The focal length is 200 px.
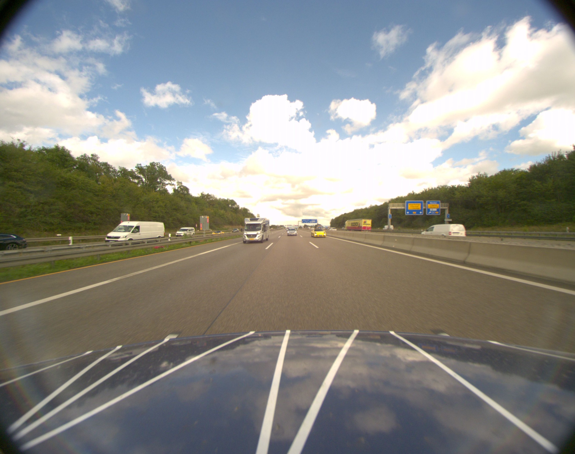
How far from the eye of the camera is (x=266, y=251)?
13980 mm

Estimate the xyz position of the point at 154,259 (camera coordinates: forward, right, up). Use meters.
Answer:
(11.94, -7.94, -1.77)

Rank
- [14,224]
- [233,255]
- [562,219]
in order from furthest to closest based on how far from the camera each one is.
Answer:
1. [562,219]
2. [14,224]
3. [233,255]

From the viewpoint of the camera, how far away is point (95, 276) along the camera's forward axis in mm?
7687

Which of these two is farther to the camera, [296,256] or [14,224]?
[14,224]

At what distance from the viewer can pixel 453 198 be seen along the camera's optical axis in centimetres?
6330

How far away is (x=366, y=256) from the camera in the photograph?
35.7 feet

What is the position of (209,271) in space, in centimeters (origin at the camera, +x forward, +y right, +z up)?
(811, -317, -168)

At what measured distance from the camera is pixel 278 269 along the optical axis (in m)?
7.96

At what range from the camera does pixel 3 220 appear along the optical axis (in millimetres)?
18297

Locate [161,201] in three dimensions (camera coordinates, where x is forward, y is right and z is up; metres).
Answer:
(43.70, -27.57, 5.94)

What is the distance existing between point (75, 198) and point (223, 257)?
2771 centimetres

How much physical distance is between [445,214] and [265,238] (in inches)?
2690

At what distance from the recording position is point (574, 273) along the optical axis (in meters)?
4.77

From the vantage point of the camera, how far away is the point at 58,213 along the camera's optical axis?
75.6 feet

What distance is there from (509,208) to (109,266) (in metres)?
72.1

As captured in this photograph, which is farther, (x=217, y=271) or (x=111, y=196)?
(x=111, y=196)

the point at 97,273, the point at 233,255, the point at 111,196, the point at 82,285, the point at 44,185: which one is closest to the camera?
the point at 82,285

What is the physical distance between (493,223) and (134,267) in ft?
224

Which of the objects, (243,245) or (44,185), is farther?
(44,185)

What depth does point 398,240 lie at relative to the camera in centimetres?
1260

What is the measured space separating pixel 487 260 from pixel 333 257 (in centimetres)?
581

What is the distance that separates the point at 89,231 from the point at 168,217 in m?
20.5
